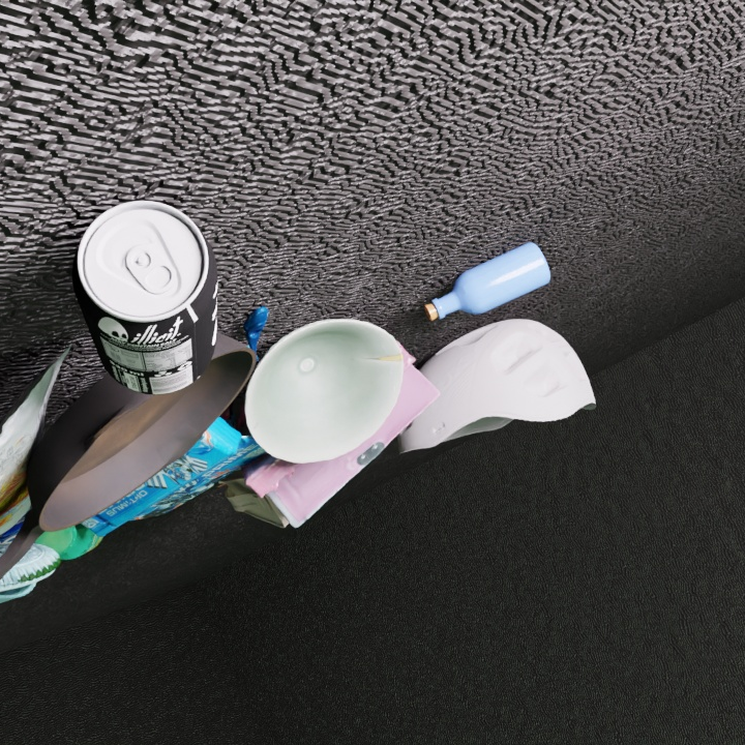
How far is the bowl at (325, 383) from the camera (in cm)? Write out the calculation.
Endpoints: (245, 391), (400, 391)
True span ≈ 16.0 cm
Span in the image = 400 - 245 = 155 px
Focal length ≈ 950 px
Distance = focal length × true span / span in the image = 950 × 16.0 / 155 = 98.1 cm
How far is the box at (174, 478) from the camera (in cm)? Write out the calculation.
Endpoints: (96, 535), (235, 428)
True span ≈ 18.9 cm
Span in the image = √((235 - 96)² + (535 - 428)²) = 175 px
Distance = focal length × true span / span in the image = 950 × 18.9 / 175 = 102.6 cm
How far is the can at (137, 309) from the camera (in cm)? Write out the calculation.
Endpoints: (145, 200), (145, 394)
True span ≈ 11.8 cm
Span in the image = 394 - 200 = 194 px
Distance = focal length × true span / span in the image = 950 × 11.8 / 194 = 57.8 cm
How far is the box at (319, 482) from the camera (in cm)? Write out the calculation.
Endpoints: (244, 513), (430, 382)
True span ≈ 25.9 cm
Span in the image = √((430 - 244)² + (513 - 382)²) = 228 px
Distance = focal length × true span / span in the image = 950 × 25.9 / 228 = 107.9 cm
